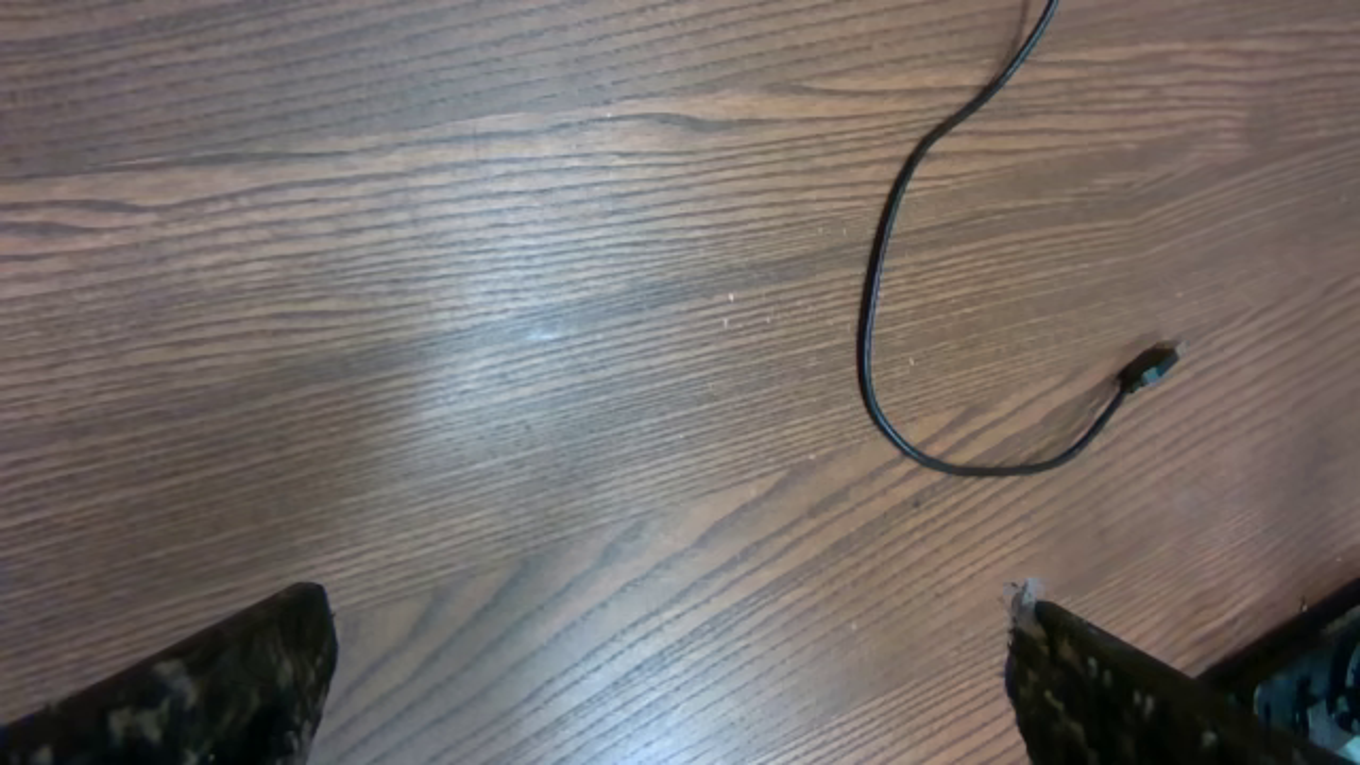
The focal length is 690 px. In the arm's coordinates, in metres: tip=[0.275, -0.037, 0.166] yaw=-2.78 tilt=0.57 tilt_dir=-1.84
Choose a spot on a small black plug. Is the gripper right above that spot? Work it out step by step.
Small black plug: at (1150, 368)
Where the gripper would land: (512, 468)
Offset right in the image ~ 0.342 m
Offset up in the image ~ 0.042 m
Image right, in the arm's axes = (cos(yaw), sin(yaw)) = (cos(-2.78), sin(-2.78)) = (-0.935, -0.354)
Image up, in the arm's axes = (-sin(yaw), cos(yaw)) = (0.354, -0.935)
Move = offset right * image right + offset up * image up = 0.342 * (-0.935, -0.354) + 0.042 * (0.354, -0.935) = (-0.305, -0.160) m
Goal = tip + move = (0.275, -0.037) + (-0.305, -0.160) = (-0.030, -0.197) m
Length of the move = sqrt((-0.305)**2 + (-0.160)**2) = 0.344 m
Lined up (within 0.02 m)? 0.344 >= 0.02, so no
